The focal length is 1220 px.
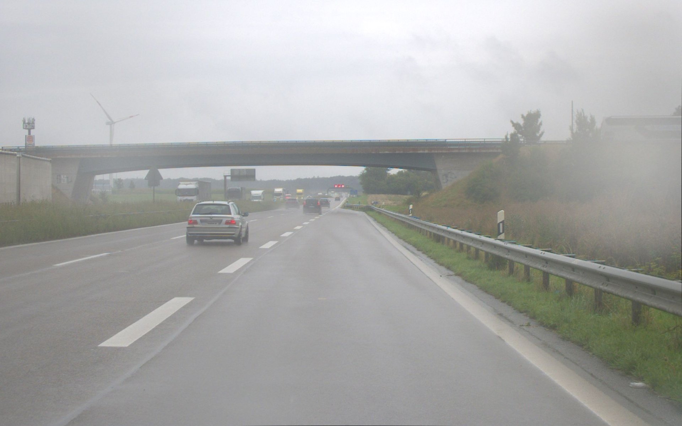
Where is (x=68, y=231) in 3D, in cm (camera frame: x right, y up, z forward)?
(-981, -83, 4420)

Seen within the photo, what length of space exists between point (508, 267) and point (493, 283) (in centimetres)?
418

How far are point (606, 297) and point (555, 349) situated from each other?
10.5 ft

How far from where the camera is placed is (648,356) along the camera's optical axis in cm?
1097

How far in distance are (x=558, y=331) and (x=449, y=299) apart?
29.1ft

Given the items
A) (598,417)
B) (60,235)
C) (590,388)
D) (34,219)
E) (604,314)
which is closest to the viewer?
(598,417)

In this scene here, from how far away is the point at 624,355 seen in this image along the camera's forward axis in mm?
11214

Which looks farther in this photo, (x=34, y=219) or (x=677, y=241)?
(x=34, y=219)

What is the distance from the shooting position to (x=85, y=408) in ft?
28.6

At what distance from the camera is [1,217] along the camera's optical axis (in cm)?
3829

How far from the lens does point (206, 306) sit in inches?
665

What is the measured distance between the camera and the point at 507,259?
25535 mm

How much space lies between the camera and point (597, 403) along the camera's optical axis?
914 cm

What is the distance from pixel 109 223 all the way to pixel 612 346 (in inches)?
1639

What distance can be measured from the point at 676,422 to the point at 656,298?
3.68 metres

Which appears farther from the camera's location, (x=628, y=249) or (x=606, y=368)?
(x=628, y=249)

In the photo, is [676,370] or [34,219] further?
[34,219]

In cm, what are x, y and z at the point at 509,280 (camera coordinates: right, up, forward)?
(307, -128, 2183)

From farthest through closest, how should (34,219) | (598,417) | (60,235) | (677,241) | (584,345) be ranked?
1. (60,235)
2. (34,219)
3. (677,241)
4. (584,345)
5. (598,417)

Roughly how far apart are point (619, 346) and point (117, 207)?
47.2m

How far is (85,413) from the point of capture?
27.9ft

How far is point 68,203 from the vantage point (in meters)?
47.6

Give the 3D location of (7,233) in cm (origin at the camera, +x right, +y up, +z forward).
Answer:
(-992, -74, 3643)
